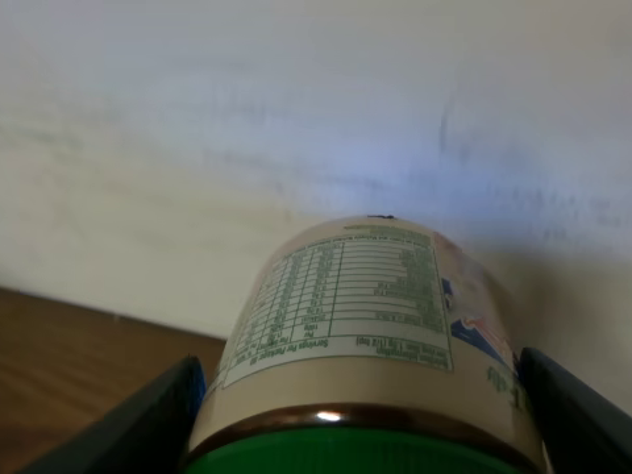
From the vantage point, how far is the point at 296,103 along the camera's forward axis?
149 millimetres

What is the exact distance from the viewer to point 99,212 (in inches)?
9.21

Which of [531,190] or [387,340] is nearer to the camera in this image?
[387,340]

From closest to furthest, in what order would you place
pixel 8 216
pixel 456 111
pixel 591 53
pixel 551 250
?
pixel 591 53
pixel 456 111
pixel 551 250
pixel 8 216

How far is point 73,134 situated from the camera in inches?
7.81

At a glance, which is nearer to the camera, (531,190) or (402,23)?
(402,23)

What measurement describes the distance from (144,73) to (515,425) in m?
0.163

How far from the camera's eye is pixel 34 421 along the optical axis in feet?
0.864

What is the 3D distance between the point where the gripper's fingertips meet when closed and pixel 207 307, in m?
0.188

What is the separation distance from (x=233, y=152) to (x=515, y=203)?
0.109 m

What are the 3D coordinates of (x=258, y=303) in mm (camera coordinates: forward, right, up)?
(92, -12, -14)

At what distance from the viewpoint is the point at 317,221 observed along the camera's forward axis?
0.186 meters

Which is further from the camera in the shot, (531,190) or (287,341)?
(531,190)

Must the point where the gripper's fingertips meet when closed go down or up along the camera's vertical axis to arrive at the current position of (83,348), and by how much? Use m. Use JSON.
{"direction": "down", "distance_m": 0.040}

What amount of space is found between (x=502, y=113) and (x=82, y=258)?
254mm

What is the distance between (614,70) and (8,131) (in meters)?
0.247

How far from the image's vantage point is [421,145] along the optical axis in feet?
0.473

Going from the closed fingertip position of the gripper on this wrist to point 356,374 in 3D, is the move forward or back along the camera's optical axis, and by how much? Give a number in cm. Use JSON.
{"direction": "back", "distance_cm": 3.0}

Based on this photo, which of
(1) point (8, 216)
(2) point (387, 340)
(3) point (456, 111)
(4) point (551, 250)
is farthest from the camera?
(1) point (8, 216)

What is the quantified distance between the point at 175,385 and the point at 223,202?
4.99 inches

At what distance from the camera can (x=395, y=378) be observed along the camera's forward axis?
0.064m

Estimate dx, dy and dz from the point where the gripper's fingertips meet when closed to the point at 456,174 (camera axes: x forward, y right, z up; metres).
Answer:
(0.053, 0.042, 0.056)

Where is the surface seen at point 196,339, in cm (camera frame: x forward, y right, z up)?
(29.2, -7.8, -6.8)

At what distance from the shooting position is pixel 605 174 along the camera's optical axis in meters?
0.129

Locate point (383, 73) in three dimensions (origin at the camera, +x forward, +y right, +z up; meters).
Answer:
(0.131, 0.021, 0.051)

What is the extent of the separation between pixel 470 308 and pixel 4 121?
0.225m

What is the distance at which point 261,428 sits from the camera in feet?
0.210
